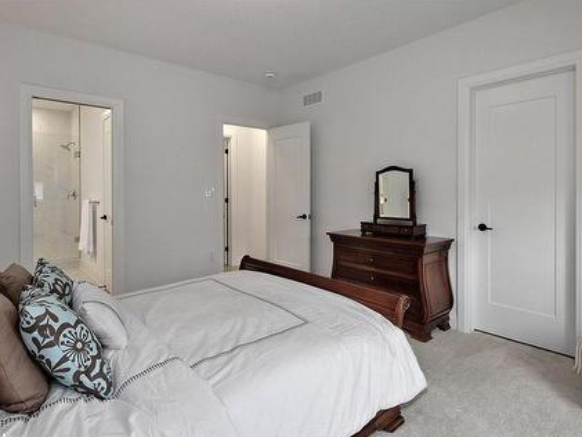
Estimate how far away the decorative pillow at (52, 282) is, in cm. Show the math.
Endpoints: (34, 268), (72, 291)
Physical size ≈ 19.4 cm
Size in pixels = √((72 − 34)² + (291 − 268)²) = 44 px
Focal length ≈ 380 px
Distance = focal length × physical size ÷ size in pixels = 380 × 19.4 ÷ 44 = 167.5 cm
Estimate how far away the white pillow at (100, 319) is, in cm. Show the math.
Endpoints: (75, 281), (126, 346)
Physical size ≈ 31.2 cm
Size in pixels = √((126 − 75)² + (346 − 281)²) = 83 px
Distance = focal length × physical size ÷ size in pixels = 380 × 31.2 ÷ 83 = 142.8 cm
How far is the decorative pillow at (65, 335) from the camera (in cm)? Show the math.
Endpoints: (20, 296), (111, 395)
Physical size ≈ 42.0 cm
Size in pixels = √((111 − 20)² + (395 − 296)²) = 134 px
Distance = focal length × physical size ÷ size in pixels = 380 × 42.0 ÷ 134 = 119.1 cm
